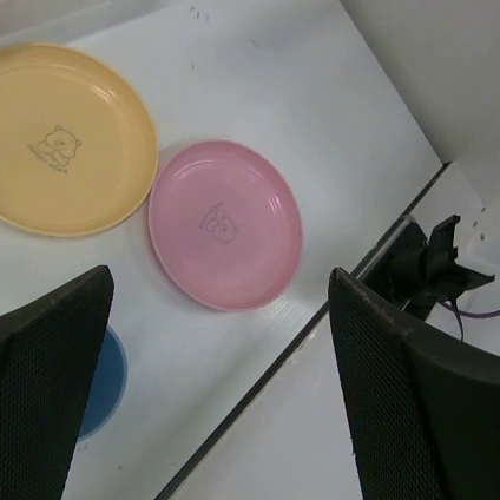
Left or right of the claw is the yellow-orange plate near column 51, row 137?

left

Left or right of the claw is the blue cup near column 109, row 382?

left

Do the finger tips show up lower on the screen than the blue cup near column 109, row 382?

no

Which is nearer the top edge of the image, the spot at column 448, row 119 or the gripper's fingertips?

the spot at column 448, row 119

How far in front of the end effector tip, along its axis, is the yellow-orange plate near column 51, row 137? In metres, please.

0.271

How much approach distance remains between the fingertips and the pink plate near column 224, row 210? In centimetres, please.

27.3

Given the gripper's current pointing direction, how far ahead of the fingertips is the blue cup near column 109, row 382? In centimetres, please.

3.6

